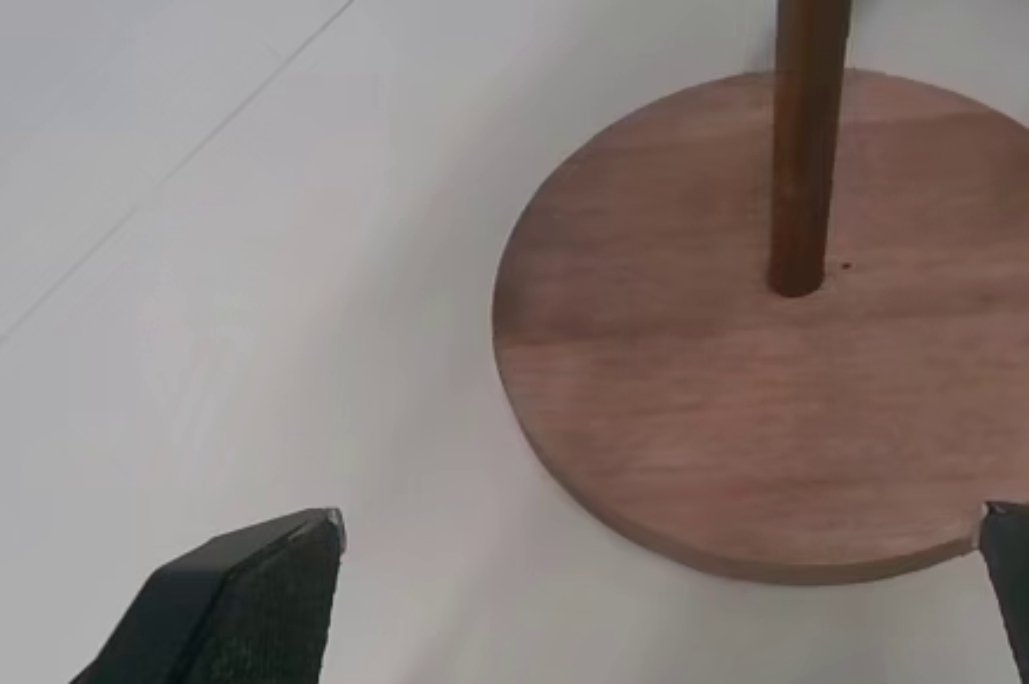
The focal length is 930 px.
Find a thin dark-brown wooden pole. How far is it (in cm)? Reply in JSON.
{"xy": [812, 122], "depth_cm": 15.9}
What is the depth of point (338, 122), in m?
0.272
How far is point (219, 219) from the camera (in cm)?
26.0
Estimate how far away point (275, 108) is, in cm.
28.1
